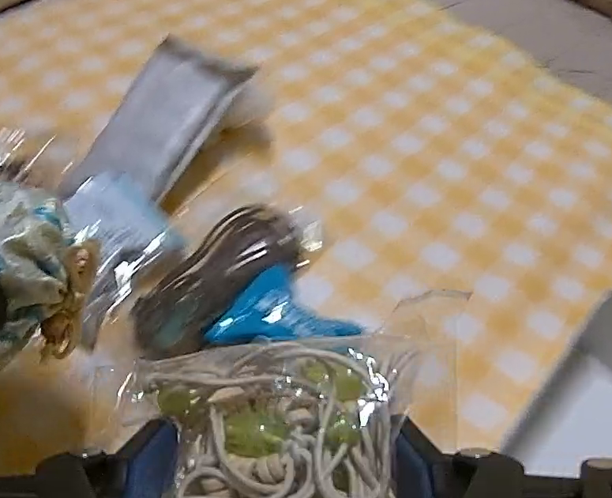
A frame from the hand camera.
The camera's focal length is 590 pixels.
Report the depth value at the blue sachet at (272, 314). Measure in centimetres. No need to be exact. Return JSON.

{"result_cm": 30}

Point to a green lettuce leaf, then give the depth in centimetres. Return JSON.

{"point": null, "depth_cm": null}

